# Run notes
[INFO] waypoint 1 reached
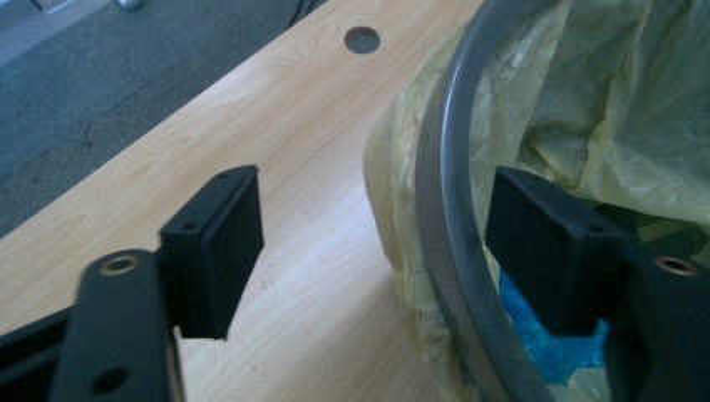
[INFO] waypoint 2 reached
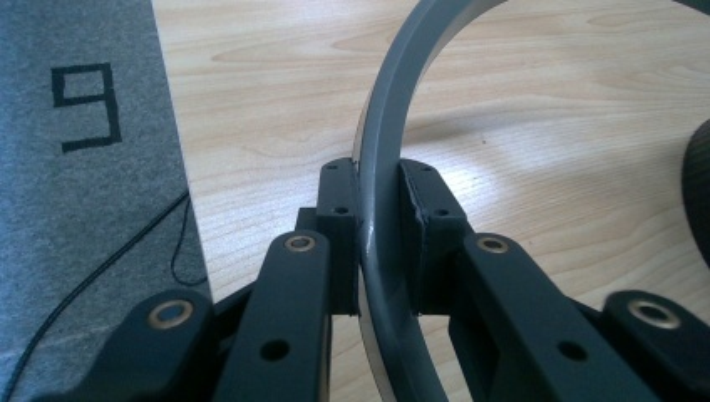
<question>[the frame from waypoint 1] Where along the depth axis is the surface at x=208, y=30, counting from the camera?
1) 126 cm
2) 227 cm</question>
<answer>1)</answer>
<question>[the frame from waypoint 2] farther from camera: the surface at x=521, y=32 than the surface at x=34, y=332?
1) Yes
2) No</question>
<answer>2)</answer>
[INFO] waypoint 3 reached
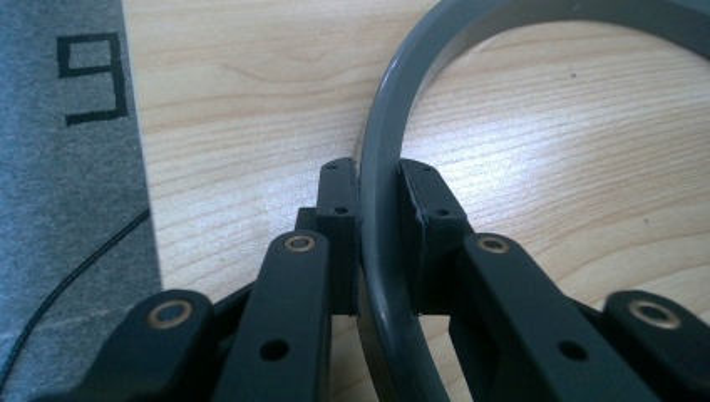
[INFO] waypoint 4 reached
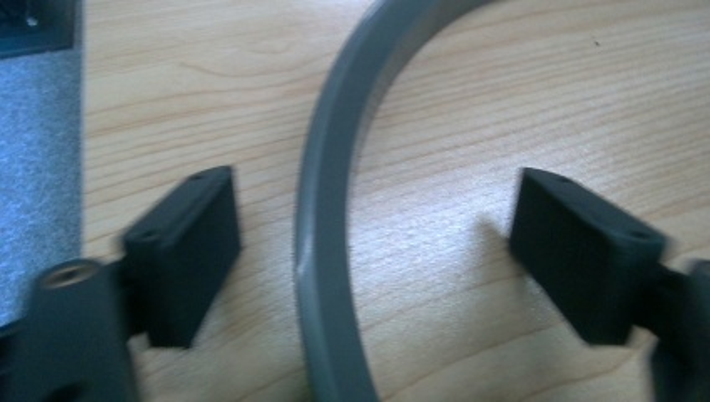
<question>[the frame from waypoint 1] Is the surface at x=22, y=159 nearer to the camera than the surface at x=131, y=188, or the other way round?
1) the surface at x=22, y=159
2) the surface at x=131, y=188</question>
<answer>2)</answer>
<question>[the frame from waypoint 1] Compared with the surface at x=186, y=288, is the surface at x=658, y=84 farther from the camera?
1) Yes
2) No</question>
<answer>1)</answer>
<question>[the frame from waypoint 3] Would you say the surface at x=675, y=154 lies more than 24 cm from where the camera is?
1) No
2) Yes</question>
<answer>1)</answer>
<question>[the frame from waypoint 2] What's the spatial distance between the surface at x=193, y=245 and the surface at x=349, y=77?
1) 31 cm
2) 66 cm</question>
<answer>2)</answer>
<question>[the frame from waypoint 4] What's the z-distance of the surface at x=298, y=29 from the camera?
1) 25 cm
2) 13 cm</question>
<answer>2)</answer>
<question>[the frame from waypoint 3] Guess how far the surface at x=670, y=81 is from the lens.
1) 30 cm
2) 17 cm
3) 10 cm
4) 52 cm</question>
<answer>2)</answer>
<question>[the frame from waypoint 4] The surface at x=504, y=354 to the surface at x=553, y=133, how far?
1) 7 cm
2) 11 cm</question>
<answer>1)</answer>
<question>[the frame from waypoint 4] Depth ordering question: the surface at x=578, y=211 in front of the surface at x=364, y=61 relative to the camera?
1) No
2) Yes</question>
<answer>2)</answer>
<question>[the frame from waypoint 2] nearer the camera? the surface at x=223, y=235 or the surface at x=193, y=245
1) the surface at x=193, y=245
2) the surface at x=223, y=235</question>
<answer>2)</answer>
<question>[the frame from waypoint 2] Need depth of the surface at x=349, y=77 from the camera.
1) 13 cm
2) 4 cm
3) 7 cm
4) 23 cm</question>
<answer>4)</answer>
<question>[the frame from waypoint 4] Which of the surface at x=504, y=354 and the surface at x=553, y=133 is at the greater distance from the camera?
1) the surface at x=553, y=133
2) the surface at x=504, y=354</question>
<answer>1)</answer>
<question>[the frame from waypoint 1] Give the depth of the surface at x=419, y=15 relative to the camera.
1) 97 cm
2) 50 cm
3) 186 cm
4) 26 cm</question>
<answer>2)</answer>
